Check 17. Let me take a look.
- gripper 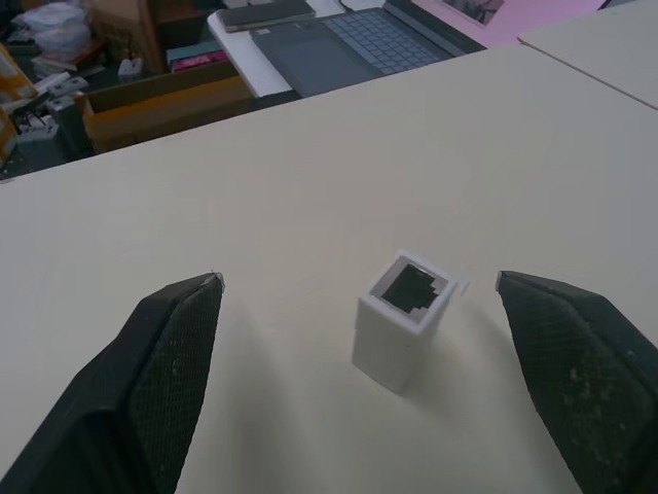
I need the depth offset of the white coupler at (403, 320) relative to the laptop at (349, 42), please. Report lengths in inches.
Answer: Approximately -17.2 inches.
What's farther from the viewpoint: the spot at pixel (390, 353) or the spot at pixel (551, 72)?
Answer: The spot at pixel (551, 72) is the more distant one.
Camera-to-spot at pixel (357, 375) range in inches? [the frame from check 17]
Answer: About 4.5 inches.
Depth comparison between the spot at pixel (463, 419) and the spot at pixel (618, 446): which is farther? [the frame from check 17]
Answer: the spot at pixel (463, 419)
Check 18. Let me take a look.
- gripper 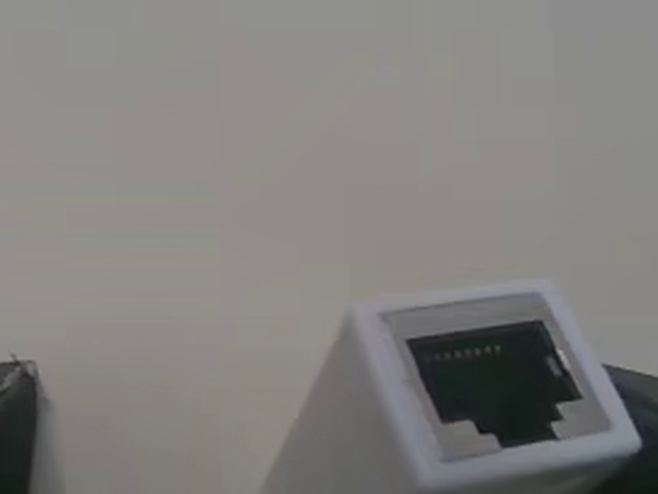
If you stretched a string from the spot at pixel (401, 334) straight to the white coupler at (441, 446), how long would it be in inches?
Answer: Roughly 0.4 inches in a straight line.
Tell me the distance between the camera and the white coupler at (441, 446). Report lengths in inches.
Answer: The camera is 2.9 inches from the white coupler at (441, 446).
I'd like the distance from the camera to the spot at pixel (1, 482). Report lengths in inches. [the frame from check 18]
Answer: 3.1 inches from the camera.
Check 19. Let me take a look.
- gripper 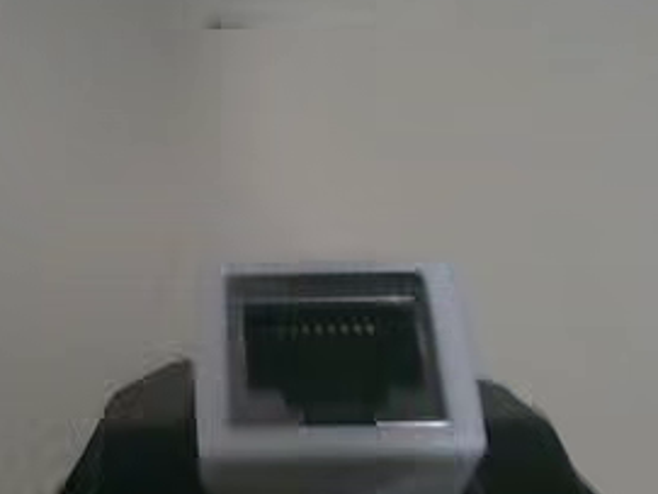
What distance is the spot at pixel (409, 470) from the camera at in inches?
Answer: Roughly 2.8 inches from the viewpoint.
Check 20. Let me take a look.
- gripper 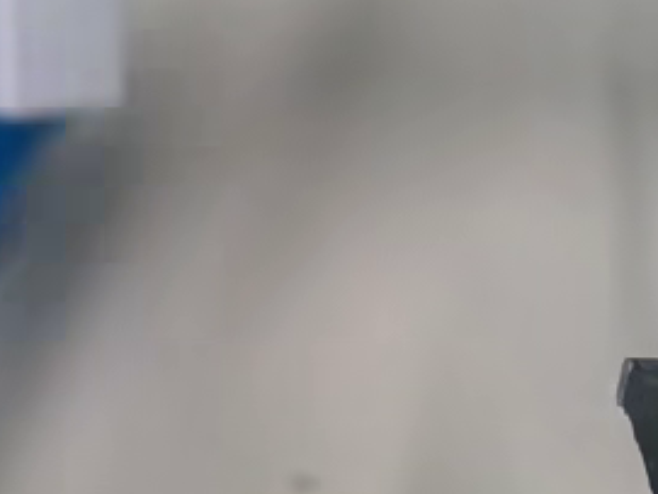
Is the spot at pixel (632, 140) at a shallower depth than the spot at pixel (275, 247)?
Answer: no
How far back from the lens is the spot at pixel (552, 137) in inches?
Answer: 12.2 inches from the camera.
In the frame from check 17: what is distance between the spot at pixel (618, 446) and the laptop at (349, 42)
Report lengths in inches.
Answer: About 21.7 inches, straight-line.
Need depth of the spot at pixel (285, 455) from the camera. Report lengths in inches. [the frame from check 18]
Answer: Depth: 3.6 inches.
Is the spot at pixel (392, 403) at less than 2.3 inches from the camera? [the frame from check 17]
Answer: no
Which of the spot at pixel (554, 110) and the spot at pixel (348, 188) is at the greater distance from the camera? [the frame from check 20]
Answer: It's the spot at pixel (554, 110).
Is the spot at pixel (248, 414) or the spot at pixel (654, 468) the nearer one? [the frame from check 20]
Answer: The spot at pixel (654, 468), by the look of it.
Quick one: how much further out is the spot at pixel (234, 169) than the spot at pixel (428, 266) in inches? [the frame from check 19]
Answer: I'd say 1.9 inches.
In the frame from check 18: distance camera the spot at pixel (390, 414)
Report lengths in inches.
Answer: That's 2.9 inches.
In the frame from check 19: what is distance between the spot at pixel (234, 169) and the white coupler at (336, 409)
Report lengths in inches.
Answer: Just about 2.4 inches.
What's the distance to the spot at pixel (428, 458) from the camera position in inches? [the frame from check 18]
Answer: About 2.9 inches from the camera.
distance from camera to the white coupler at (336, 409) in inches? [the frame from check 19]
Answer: About 2.8 inches from the camera.
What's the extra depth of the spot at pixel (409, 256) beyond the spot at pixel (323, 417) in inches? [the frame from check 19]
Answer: Roughly 2.0 inches.
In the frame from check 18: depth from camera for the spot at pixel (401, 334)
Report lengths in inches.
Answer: About 3.0 inches from the camera.
